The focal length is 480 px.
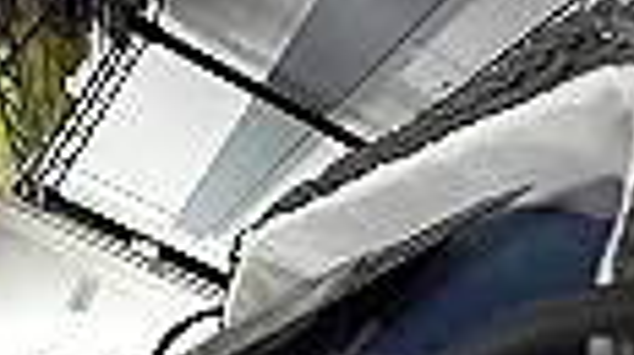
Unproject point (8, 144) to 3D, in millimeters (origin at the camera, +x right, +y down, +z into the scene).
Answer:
(-323, -35, 479)

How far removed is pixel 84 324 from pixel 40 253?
472 mm

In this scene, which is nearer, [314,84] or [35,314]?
[314,84]

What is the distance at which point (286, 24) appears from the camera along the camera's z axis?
739mm

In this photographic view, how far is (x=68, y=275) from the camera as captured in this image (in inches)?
101.02

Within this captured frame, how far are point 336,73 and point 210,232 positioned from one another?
89.9cm

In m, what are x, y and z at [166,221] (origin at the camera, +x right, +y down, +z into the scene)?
(-0.506, 0.147, 1.567)

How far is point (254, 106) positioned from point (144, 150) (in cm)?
45.6

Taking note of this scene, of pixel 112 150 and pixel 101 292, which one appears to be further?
pixel 101 292

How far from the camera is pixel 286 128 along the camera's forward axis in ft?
3.004

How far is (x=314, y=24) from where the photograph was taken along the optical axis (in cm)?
67.9

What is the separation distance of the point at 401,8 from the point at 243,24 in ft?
0.897

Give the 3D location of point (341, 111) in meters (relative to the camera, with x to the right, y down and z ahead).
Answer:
(0.042, -0.115, 0.862)

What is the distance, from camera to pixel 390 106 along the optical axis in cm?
82.9

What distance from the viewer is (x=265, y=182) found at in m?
1.144

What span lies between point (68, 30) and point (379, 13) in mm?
372

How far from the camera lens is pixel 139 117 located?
1079 mm

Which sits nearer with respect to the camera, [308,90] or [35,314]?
[308,90]

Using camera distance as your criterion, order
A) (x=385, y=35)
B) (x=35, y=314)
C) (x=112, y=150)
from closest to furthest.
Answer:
(x=385, y=35), (x=112, y=150), (x=35, y=314)

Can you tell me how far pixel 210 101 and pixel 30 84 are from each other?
0.487 m

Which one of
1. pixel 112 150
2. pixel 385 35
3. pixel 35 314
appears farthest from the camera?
pixel 35 314

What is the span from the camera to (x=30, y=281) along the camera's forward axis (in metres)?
2.503

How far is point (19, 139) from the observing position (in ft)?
1.534
